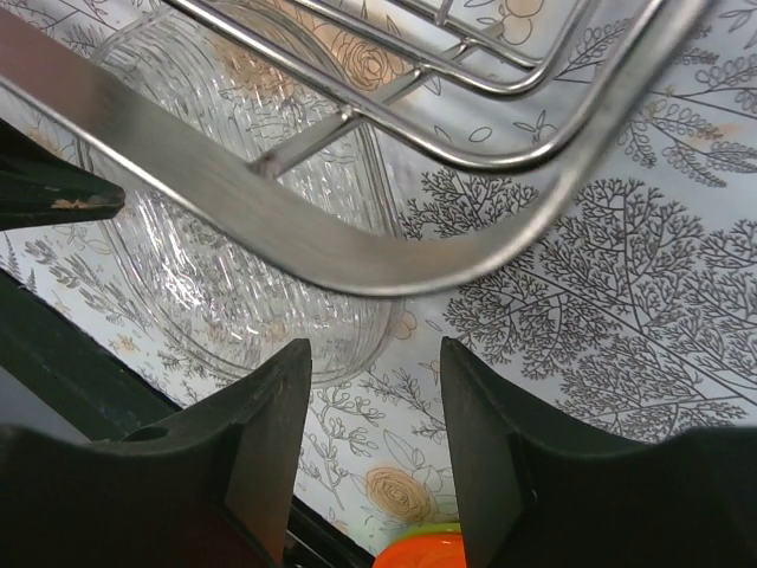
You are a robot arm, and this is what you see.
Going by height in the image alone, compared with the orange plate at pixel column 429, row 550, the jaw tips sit higher.
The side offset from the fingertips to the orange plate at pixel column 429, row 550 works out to 25 millimeters right.
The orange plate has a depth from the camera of 209 millimeters.
